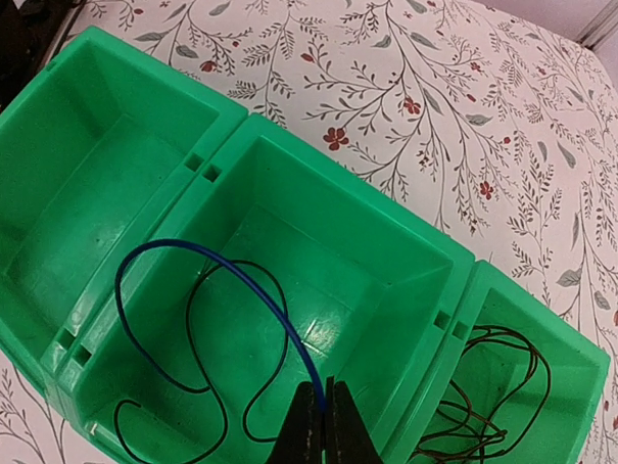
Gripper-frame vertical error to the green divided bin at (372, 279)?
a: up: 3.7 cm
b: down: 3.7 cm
b
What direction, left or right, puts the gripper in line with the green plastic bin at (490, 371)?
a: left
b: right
b
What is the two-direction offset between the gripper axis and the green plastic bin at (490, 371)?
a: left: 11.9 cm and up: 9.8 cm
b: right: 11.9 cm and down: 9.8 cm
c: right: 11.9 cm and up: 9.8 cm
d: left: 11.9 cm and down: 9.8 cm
b
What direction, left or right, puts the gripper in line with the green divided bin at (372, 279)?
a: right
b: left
a
